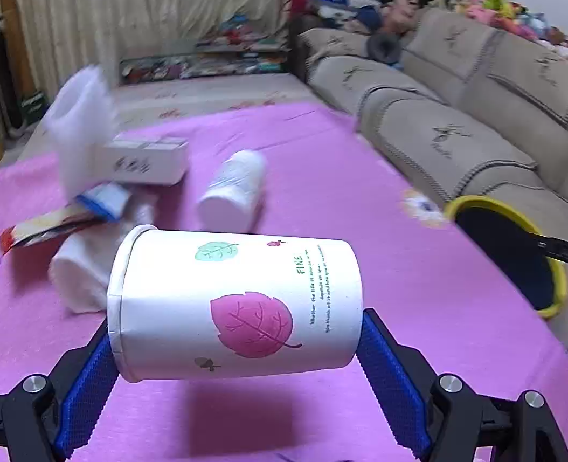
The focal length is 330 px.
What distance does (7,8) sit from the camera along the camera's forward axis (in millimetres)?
1314

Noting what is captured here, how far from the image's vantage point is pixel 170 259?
0.10m

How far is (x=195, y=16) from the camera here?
2.20 m

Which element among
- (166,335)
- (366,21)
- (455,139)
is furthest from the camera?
(366,21)

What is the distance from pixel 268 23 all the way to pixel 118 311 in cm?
286.7

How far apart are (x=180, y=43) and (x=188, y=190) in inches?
100.63

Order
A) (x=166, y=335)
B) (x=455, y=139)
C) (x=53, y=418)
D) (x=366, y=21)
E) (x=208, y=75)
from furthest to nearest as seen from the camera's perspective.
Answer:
(x=208, y=75)
(x=366, y=21)
(x=455, y=139)
(x=166, y=335)
(x=53, y=418)

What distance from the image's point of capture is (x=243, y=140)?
14.91 inches

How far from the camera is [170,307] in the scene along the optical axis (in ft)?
0.31

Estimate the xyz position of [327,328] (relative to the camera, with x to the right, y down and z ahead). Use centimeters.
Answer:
(1.5, 3.2, 10.8)

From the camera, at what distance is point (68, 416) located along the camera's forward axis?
56mm

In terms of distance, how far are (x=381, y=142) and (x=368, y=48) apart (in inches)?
34.82

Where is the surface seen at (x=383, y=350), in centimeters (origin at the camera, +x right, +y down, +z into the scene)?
(3.1, 3.6, 9.4)

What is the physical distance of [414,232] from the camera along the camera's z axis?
1.025ft

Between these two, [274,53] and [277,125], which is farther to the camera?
[274,53]

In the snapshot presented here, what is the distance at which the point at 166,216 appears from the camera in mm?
283

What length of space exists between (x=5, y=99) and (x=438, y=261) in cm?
243.5

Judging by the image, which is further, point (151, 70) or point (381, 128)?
point (151, 70)

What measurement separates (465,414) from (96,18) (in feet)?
9.29

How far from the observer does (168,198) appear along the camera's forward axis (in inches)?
11.81

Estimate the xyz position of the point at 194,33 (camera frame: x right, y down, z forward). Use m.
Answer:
(-0.673, -1.612, 2.281)

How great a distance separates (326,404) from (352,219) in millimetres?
179

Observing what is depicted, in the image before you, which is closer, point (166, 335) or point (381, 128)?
point (166, 335)
